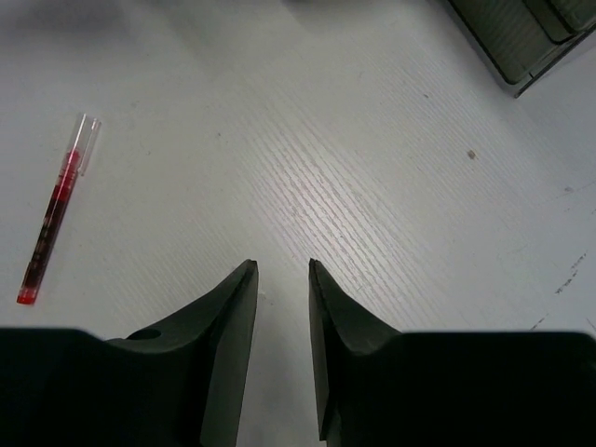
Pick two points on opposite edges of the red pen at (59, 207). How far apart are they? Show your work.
Actual span ≈ 14.2 cm
Edges: (26, 303), (90, 118)
Apparent span = √((90 - 26)² + (303 - 118)²) = 196 px
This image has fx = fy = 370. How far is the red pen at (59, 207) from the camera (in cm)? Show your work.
Distance from the camera = focal length · actual span / apparent span = 370 · 14.2 / 196 = 26.8 cm
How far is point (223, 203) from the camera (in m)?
0.264
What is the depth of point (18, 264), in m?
0.259
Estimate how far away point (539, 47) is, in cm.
23.6
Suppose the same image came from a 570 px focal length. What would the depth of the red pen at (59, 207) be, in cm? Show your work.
Distance from the camera = focal length · actual span / apparent span = 570 · 14.2 / 196 = 41.3 cm
